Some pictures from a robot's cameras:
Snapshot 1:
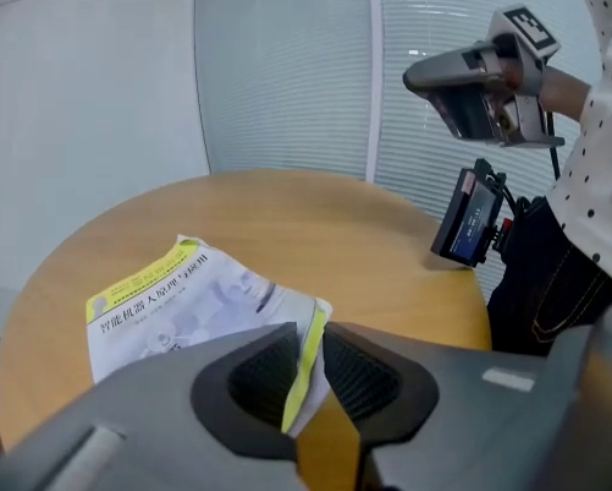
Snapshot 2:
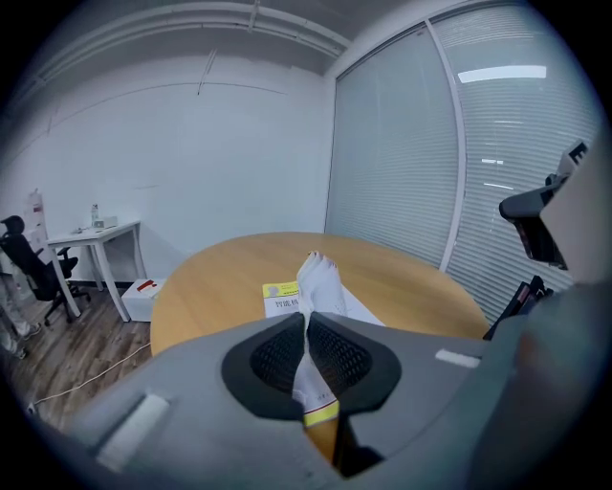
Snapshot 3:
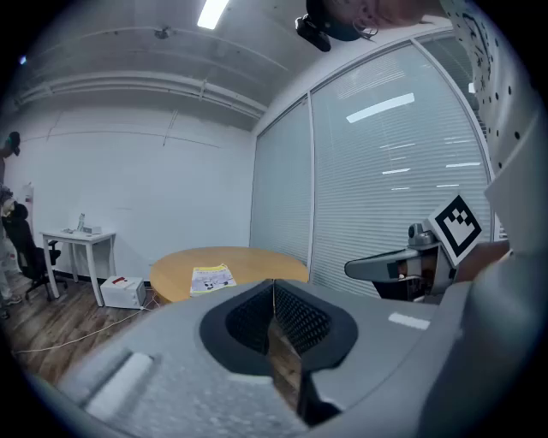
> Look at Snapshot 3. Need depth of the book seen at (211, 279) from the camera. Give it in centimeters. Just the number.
52.2
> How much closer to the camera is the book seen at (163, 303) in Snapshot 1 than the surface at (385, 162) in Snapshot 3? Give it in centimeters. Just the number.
41.8
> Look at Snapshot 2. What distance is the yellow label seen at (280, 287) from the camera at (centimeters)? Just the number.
31.4
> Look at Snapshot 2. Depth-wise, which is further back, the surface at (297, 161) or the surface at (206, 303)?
surface at (297, 161)
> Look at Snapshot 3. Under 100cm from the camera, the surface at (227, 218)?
no
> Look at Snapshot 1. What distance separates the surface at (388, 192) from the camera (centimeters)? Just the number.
45.5
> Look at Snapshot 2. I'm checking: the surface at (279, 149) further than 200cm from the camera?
no
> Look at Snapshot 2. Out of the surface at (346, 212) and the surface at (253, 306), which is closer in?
surface at (253, 306)
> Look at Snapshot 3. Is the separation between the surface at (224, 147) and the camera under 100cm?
no
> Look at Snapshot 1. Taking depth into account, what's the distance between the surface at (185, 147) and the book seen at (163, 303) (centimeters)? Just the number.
135.1
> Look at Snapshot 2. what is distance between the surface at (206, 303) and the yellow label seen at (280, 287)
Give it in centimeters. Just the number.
16.2
